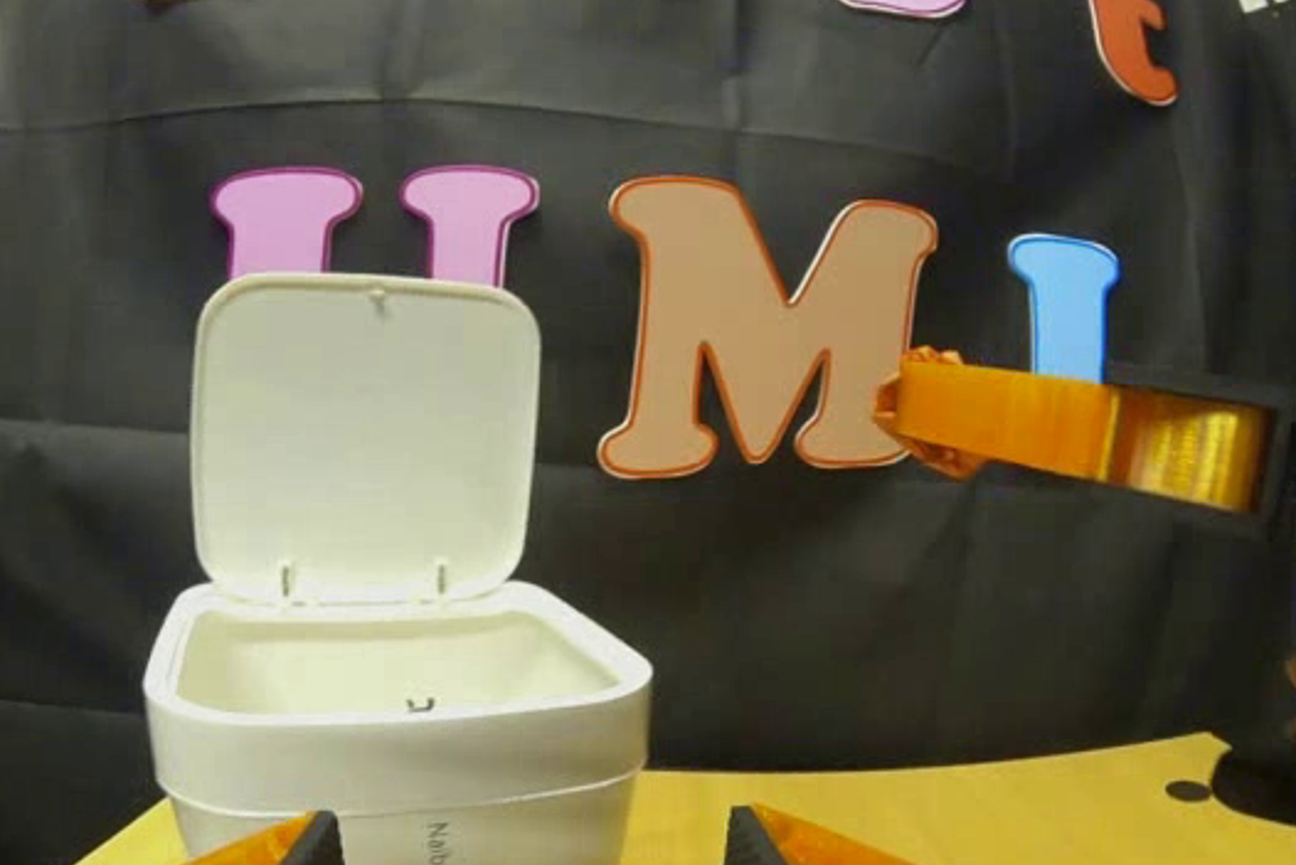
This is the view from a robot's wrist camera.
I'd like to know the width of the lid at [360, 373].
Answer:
18.7 centimeters.
